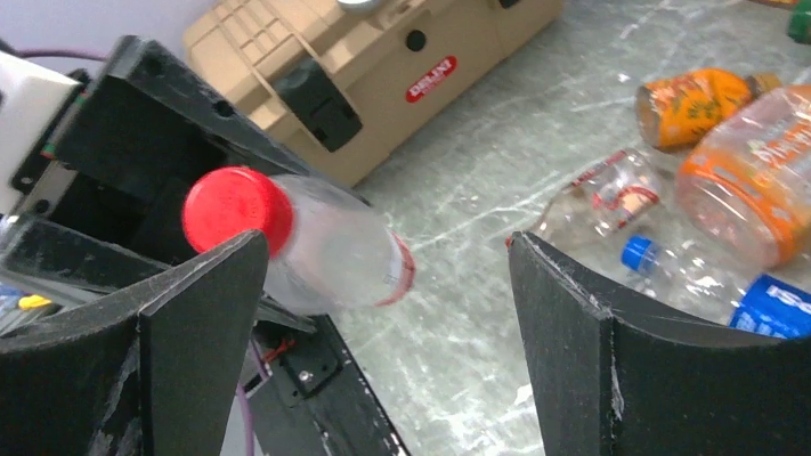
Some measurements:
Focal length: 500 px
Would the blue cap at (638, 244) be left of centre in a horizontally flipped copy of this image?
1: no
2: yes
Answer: 2
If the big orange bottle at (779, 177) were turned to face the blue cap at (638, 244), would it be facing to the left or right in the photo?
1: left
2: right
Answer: 1
